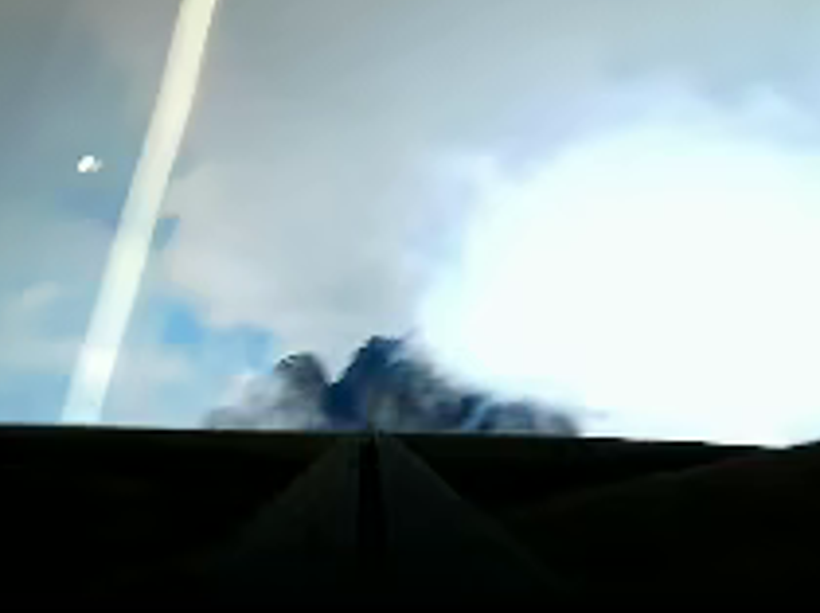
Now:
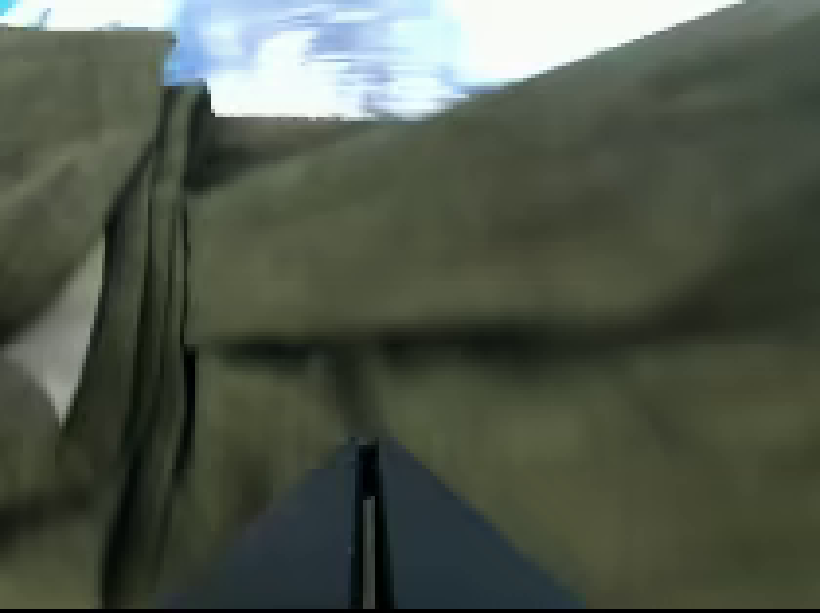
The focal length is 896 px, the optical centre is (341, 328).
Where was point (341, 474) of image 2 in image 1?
on the gripper
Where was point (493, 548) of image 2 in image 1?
on the gripper
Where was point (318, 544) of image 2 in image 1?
on the gripper
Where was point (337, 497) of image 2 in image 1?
on the gripper
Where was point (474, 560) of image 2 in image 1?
on the gripper
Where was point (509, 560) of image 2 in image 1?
on the gripper
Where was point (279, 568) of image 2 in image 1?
on the gripper
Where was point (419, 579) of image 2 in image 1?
on the gripper
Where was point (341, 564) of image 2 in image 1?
on the gripper
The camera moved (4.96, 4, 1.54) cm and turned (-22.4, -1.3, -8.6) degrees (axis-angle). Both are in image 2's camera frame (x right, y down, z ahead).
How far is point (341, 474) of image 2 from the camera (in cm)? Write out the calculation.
Match in image 1: it moves with the camera, so can't triangulate
Depth by eye ≈ 14.2 cm
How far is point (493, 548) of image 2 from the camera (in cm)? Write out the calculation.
Match in image 1: it moves with the camera, so can't triangulate
Depth by eye ≈ 11.6 cm
